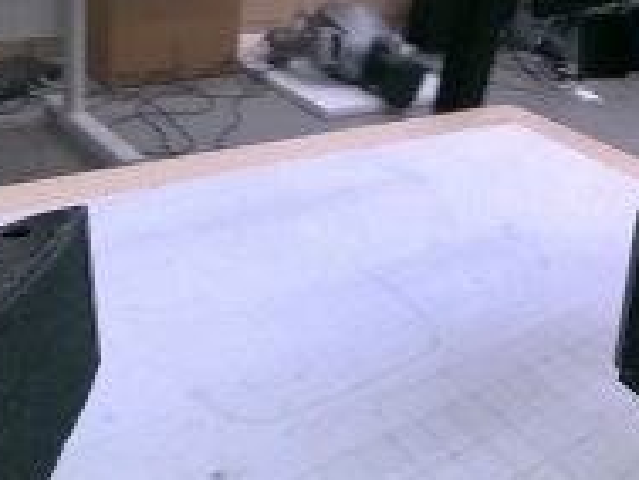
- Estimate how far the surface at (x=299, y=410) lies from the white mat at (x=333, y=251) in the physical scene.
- Roughly 149 mm in a straight line.
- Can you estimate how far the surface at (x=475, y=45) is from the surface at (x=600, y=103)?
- The distance is about 1858 mm.
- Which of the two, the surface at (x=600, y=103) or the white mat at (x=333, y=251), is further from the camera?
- The surface at (x=600, y=103) lies farther out.
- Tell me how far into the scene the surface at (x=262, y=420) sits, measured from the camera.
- Roughly 337 mm from the viewpoint.
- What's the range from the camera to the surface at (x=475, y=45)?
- It's about 1567 mm away.
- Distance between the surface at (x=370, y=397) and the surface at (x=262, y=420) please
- The distance is about 57 mm.
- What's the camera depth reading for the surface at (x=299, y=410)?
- The depth is 346 mm.
